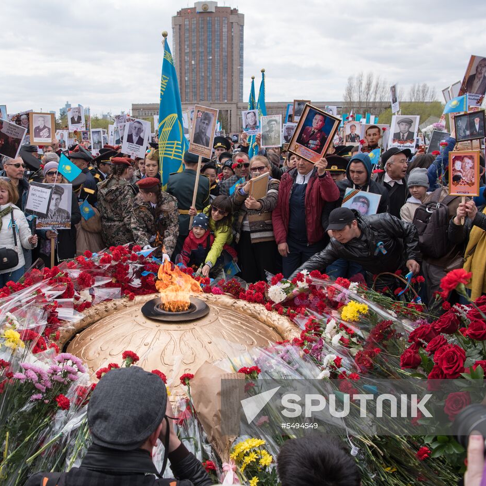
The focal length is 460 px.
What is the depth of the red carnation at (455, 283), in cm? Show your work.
Edge pixels: (440, 280), (469, 280)
Actual size ≈ 13.5 cm
Apparent size = 469 - 440 = 29 px
Distance from the camera = focal length · actual size / apparent size = 460 · 13.5 / 29 = 214.1 cm
